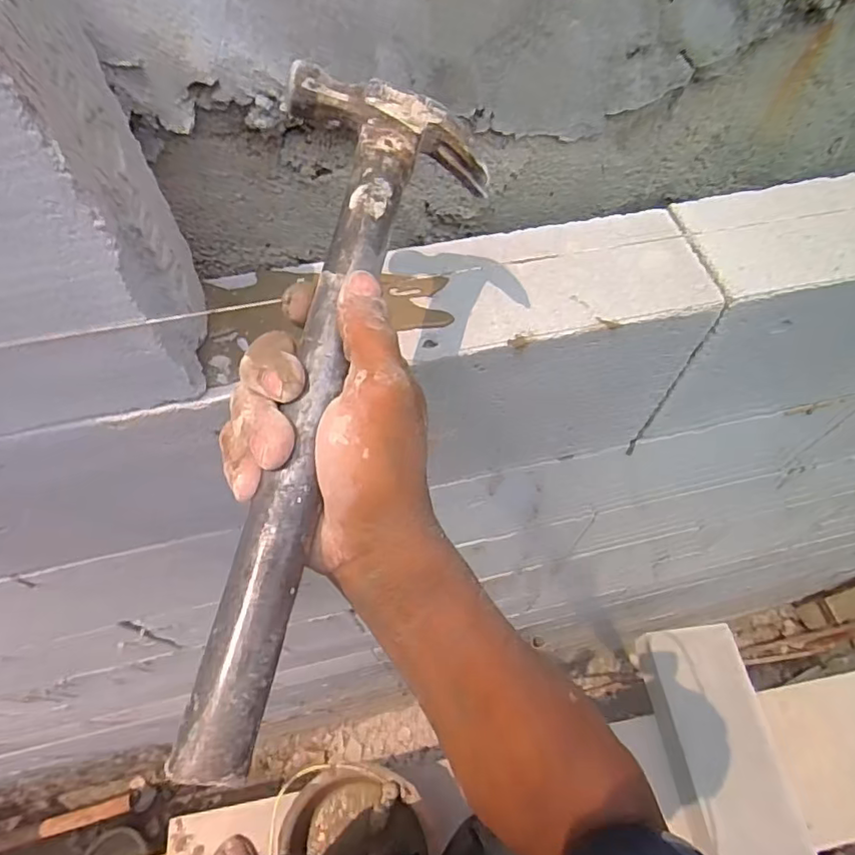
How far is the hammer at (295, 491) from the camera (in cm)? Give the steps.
Opposite edges: (368, 81), (245, 779)
Real size parallel to the image plane ≈ 28.9 cm
Size in pixels = √((368 − 245)² + (779 − 81)²) = 709 px
Focal length ≈ 560 px
Distance = focal length × real size / size in pixels = 560 × 28.9 / 709 = 22.8 cm
